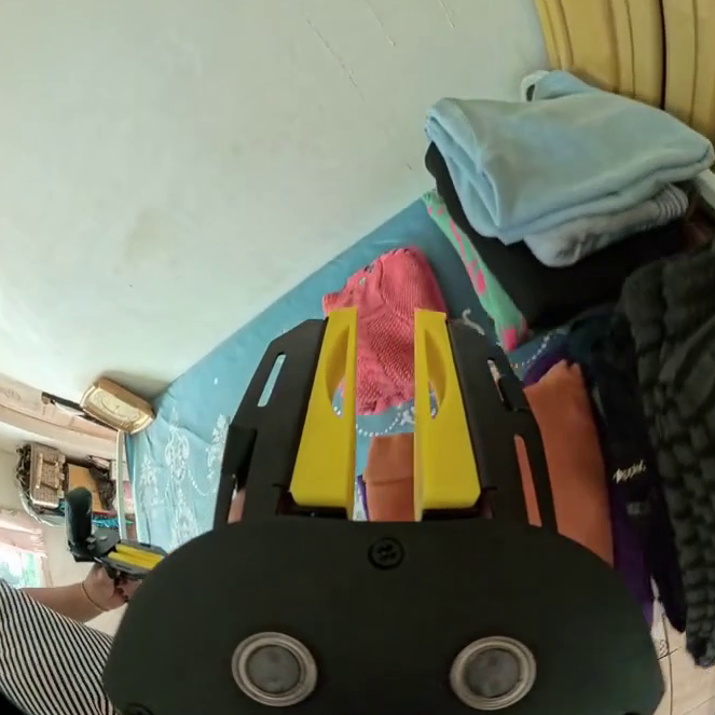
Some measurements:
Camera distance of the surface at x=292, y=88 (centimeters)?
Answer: 51.6 centimeters.
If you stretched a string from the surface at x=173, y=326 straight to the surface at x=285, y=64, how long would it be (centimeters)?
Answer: 100.4 centimeters.
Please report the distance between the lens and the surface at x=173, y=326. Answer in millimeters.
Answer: 1103 millimeters.
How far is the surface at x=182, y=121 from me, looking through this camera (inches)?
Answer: 20.4 inches.
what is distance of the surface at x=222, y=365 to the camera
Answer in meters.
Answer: 1.204 meters.
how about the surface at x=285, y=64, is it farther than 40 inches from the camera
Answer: No.
